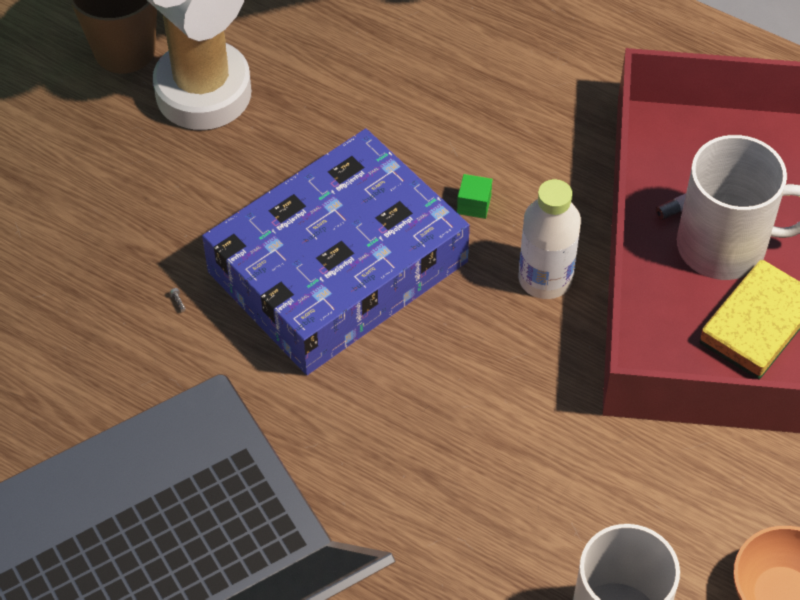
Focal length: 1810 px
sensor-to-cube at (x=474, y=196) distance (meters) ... 1.76
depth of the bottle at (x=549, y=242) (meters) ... 1.65
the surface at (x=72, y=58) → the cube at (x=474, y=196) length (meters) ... 0.46
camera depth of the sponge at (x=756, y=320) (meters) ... 1.68
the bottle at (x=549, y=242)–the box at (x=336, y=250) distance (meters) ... 0.20
